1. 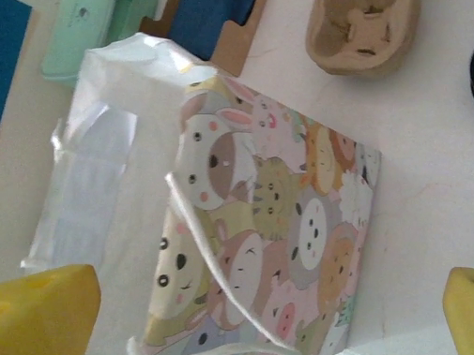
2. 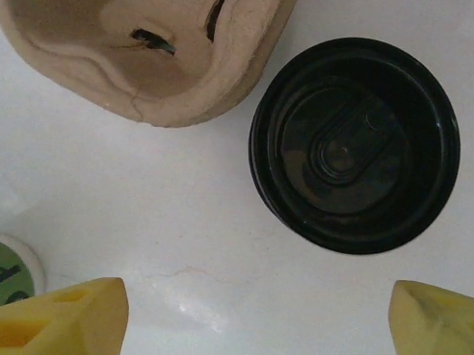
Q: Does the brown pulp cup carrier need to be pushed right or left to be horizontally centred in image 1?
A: Left.
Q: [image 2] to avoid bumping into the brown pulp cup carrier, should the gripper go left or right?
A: Right.
